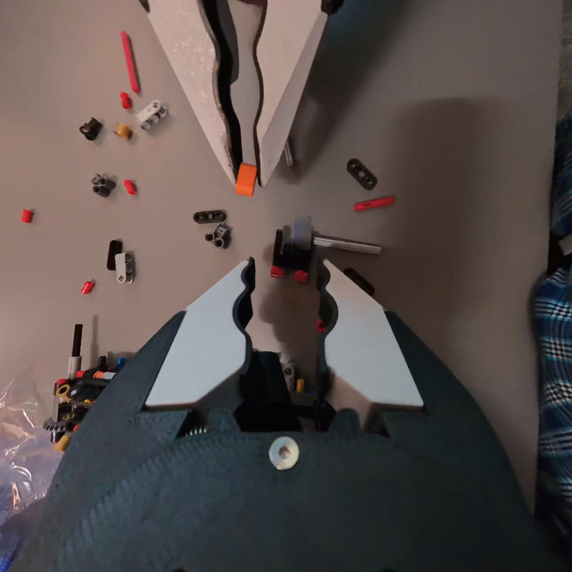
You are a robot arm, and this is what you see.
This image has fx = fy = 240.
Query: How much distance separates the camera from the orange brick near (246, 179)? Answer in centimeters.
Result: About 11.3 cm.
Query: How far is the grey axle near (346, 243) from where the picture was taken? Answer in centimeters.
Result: Approximately 15.4 cm.
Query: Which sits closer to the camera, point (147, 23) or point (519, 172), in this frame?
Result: Closer: point (519, 172)
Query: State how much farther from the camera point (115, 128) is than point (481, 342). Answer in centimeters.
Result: Looks like 3.8 cm.
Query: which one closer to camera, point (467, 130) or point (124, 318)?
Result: Point (467, 130) is closer to the camera.
